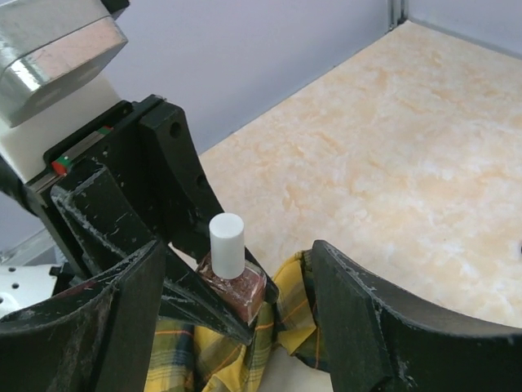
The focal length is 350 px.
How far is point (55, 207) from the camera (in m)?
0.150
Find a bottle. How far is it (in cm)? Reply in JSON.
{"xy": [232, 275], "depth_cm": 17.0}
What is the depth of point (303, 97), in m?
0.685
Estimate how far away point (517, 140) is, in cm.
48.8
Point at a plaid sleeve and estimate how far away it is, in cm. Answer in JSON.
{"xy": [201, 361], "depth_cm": 37.0}
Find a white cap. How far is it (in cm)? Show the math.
Pixel: (227, 242)
Edges: (210, 246), (244, 245)
Size in the image = √((244 - 210)² + (246 - 245)²) = 34 px
Actual size ≈ 1.5 cm
Distance from the camera = focal length × actual size / size in the image = 350 × 1.5 / 34 = 15.4 cm
